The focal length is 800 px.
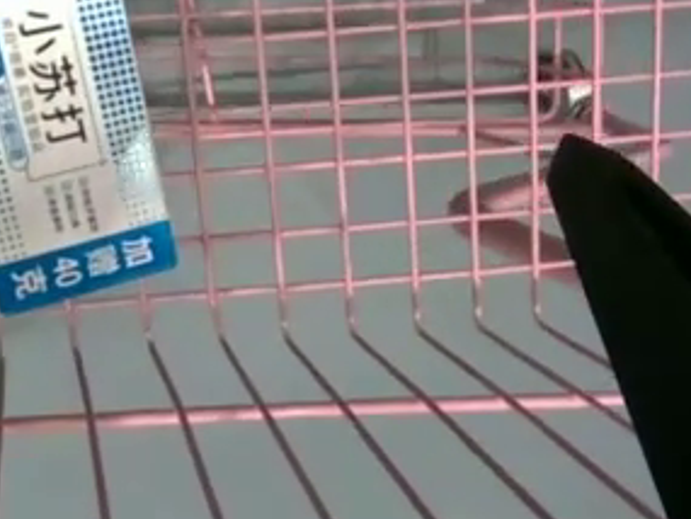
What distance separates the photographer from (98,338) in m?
0.885

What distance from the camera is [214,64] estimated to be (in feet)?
2.706

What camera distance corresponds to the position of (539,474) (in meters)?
1.105

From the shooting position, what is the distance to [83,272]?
0.241 m

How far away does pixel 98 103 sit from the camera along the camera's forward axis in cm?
22.9

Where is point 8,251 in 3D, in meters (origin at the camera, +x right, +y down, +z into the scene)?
(-0.102, -0.002, 0.227)

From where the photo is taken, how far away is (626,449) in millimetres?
1110

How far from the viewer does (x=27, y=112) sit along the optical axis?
0.219m

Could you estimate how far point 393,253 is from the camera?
0.968 m

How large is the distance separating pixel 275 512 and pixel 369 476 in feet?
0.416

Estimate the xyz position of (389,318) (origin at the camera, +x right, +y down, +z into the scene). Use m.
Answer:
(0.043, 0.069, 0.987)

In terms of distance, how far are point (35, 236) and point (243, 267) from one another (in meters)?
0.692

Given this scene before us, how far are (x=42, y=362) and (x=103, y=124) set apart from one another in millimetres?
716

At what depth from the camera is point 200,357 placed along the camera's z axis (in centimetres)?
93.2

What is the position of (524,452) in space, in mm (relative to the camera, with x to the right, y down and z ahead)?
(212, 239, 1088)
